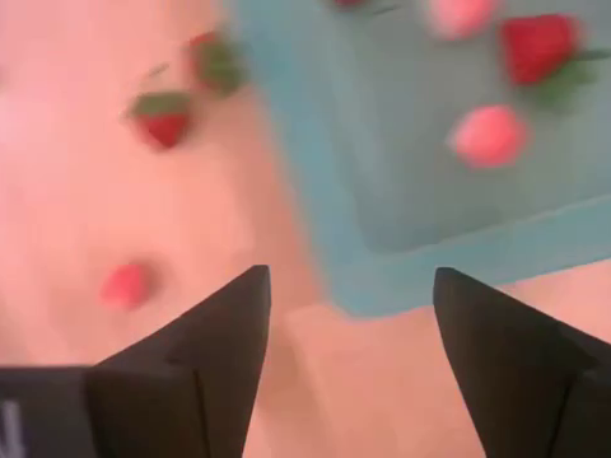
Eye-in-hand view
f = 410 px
what depth is the point at column 434, row 24 at
[a] 21.5 cm [b] 41.0 cm
[a]

what depth is the point at column 182, row 228 at
[a] 52.2 cm [b] 28.6 cm
[b]

what depth is the point at column 434, row 191 at
[a] 23.4 cm [b] 48.4 cm
[a]

what depth is the point at column 288, row 33 at
[a] 37.9 cm [b] 96.4 cm [c] 23.8 cm [d] 60.5 cm
[c]

what depth is the point at column 167, row 414 at
[a] 5.2 cm [b] 9.3 cm [c] 2.9 cm
[a]

what depth is the point at column 588, row 314 at
[a] 47.4 cm [b] 10.6 cm [c] 5.0 cm [d] 22.4 cm
[d]

How much distance lies between the point at column 167, row 414 and the point at column 434, row 191, point to point?
[a] 2.8 cm [b] 5.5 cm [c] 20.8 cm [d] 10.6 cm
[c]

Check whether the distance from the camera to the point at column 273, row 326 is below 17 cm.
[a] Yes [b] No
[b]

